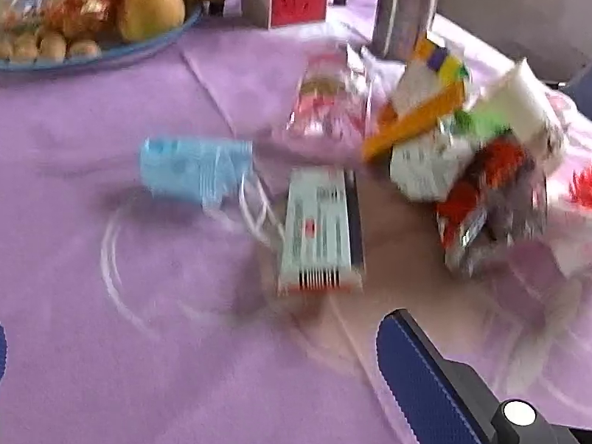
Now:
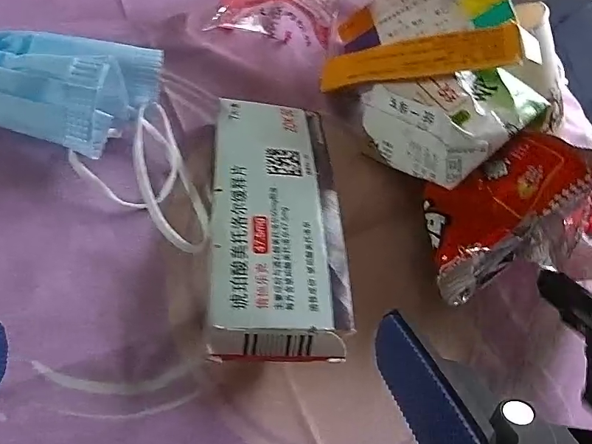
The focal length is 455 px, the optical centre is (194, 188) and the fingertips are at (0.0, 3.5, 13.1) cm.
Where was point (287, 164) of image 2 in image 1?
[326, 195]
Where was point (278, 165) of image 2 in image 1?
[321, 196]
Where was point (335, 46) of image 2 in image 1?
[372, 132]
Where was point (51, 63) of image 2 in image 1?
[189, 151]
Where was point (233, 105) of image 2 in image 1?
[298, 171]
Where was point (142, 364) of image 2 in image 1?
[245, 306]
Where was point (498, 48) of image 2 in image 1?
[453, 97]
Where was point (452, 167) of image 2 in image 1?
[440, 184]
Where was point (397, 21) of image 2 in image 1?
[408, 104]
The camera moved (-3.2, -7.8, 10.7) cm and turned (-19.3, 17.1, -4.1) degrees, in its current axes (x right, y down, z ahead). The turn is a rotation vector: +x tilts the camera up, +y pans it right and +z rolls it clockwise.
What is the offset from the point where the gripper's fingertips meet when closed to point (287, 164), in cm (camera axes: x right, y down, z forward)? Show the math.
Match in image 1: (326, 195)
Lens distortion: small
Without the rotation = (326, 195) rotated by (19.3, -17.1, 4.1) degrees = (193, 43)
Shift in y = 43 − 164 = -121 px
Pixels from centre = 43 − 188 = -145 px
Depth = (focal length × move down − pixels from centre × move ahead) / shift = (455 × (-7.8) − (-145) × 10.7) / (-121) = (-3549 − (-1551.5)) / (-121) = -1997.5 / (-121) = 16.5 cm
Right of the camera = (x − centre x) × depth / focal length = (287 − 194) × 16.5 / 455 = 3.4 cm
Down from the camera = (y − centre y) × depth / focal length = (164 − 188) × 16.5 / 455 = -0.9 cm
From the fingertips = (right, down, depth) − fingertips = (3.4, -0.9, 16.5) − (0.0, 3.5, 13.1) = (3.4, -4.4, 3.4) cm
Between the fingers? no
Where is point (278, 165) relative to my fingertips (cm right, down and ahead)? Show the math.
Match in image 1: (321, 196)
Lens distortion: small
Without the rotation = (321, 196) rotated by (19.3, -17.1, 4.1) degrees = (188, 44)
Shift in y = 44 − 165 = -121 px
Pixels from centre = 44 − 188 = -144 px
Depth = (focal length × move down − pixels from centre × move ahead) / shift = (455 × (-7.8) − (-144) × 10.7) / (-121) = (-3549 − (-1540.8)) / (-121) = -2008.2 / (-121) = 16.6 cm
Right of the camera = (x − centre x) × depth / focal length = (278 − 194) × 16.6 / 455 = 3.1 cm
Down from the camera = (y − centre y) × depth / focal length = (165 − 188) × 16.6 / 455 = -0.8 cm
From the fingertips = (right, down, depth) − fingertips = (3.1, -0.8, 16.6) − (0.0, 3.5, 13.1) = (3.1, -4.3, 3.5) cm
Between the fingers? no
